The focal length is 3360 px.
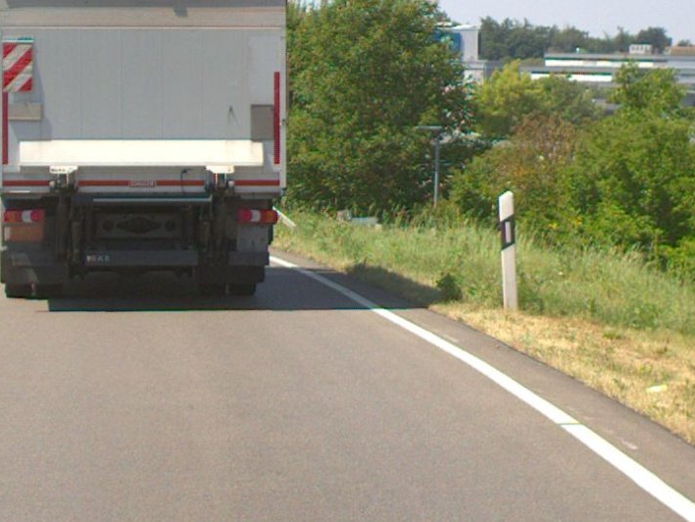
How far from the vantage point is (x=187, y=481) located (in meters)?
14.3

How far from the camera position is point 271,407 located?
18.0 meters

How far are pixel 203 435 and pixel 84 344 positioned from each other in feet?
22.7

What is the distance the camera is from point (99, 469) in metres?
15.0

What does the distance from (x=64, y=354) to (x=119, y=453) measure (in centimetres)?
662

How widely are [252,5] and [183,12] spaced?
0.59 m

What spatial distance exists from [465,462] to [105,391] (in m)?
4.60

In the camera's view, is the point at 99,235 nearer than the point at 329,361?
No

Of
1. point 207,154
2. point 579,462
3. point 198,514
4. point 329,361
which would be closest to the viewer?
point 198,514

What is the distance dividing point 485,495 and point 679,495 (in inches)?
31.1

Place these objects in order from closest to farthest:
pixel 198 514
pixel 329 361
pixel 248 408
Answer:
pixel 198 514, pixel 248 408, pixel 329 361

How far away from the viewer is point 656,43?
244 ft

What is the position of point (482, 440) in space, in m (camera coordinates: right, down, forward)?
(0.65, 0.85, 16.19)

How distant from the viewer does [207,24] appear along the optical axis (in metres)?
28.4

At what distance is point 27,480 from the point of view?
571 inches

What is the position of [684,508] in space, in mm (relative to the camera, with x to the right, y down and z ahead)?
(1325, 964, 13265)

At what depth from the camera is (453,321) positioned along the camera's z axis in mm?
25734

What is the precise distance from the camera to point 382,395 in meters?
18.7

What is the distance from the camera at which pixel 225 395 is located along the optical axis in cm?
1870

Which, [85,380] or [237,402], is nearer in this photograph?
[237,402]

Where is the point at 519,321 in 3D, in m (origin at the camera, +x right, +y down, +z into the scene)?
(1.31, 0.46, 25.84)

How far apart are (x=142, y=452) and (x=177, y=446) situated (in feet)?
1.02

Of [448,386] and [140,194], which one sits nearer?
[448,386]
